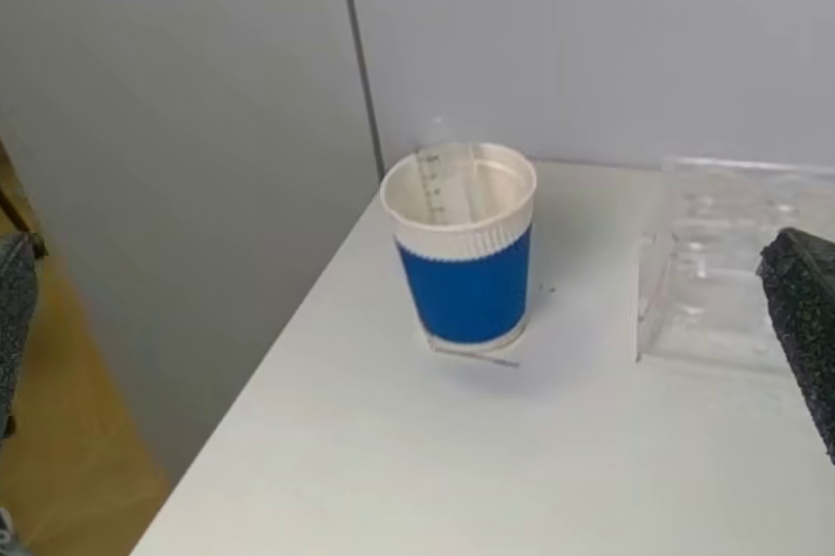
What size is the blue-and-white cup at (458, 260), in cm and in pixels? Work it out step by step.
Real span ~ 11.1 cm
Opposite edges: (458, 145), (458, 348)
Span in the image = 348 - 145 = 203 px
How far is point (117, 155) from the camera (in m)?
0.87
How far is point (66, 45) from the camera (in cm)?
80.2
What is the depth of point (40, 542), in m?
1.54
